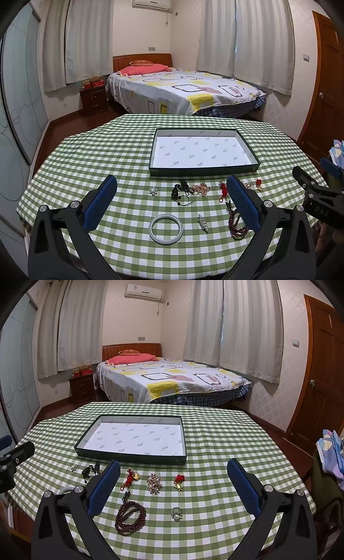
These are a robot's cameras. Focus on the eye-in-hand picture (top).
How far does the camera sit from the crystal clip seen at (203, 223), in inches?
9.2 in
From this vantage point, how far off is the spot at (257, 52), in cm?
119.5 cm
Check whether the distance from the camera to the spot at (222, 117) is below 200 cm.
yes
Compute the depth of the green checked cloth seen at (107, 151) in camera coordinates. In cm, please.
43.4 cm
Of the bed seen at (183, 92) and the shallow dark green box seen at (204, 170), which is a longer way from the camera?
the bed
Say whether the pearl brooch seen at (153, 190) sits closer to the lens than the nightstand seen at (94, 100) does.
yes
